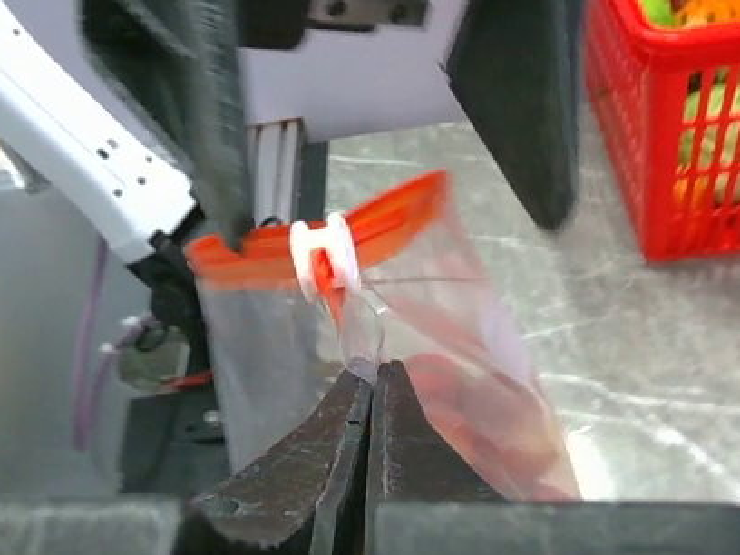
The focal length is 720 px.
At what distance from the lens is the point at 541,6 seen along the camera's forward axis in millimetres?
171

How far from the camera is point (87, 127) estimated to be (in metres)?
0.472

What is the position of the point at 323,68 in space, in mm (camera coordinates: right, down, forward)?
(-49, -222, 762)

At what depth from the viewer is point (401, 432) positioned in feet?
0.330

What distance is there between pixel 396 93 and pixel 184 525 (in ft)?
2.546

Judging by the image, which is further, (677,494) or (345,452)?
(677,494)

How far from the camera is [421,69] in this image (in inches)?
29.88

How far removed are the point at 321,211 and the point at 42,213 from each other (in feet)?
1.051

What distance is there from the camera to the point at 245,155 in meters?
0.139

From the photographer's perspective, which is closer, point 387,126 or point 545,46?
point 545,46

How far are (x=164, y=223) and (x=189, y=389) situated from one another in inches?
6.33

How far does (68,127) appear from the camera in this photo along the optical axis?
462 mm

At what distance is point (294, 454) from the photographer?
0.093 meters

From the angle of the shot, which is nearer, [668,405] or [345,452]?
[345,452]

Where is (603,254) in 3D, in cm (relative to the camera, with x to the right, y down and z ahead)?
(20.4, -2.0, 61.5)

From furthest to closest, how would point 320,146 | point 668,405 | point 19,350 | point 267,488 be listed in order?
1. point 320,146
2. point 19,350
3. point 668,405
4. point 267,488

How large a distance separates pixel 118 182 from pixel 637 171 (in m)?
0.373

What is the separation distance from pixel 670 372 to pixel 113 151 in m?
0.430

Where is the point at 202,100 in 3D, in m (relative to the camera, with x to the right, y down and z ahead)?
(-0.032, -0.034, 0.139)

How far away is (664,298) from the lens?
1.881ft

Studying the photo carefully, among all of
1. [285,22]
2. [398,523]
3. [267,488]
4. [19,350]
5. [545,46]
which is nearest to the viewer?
[398,523]

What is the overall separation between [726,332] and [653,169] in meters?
0.148

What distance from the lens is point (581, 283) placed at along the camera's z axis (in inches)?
23.61
